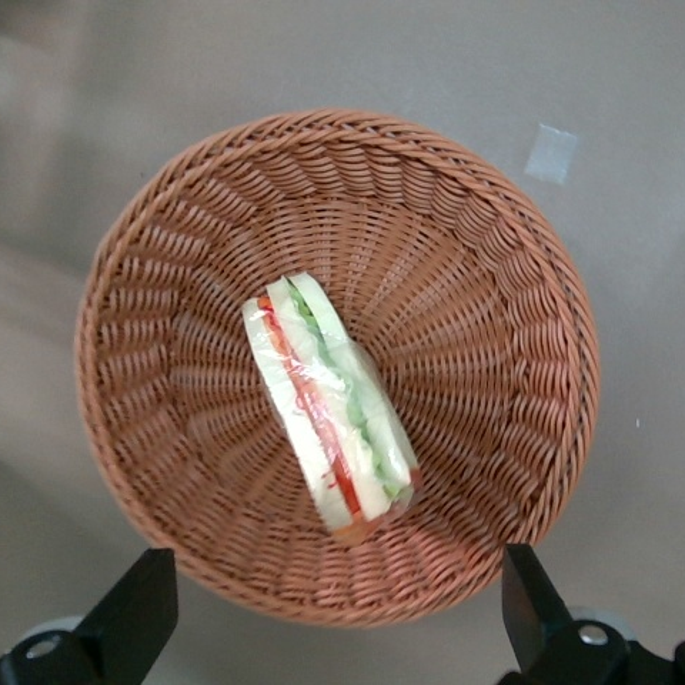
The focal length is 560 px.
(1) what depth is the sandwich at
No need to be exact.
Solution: It's about 27 cm away.
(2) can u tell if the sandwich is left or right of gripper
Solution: My answer: left.
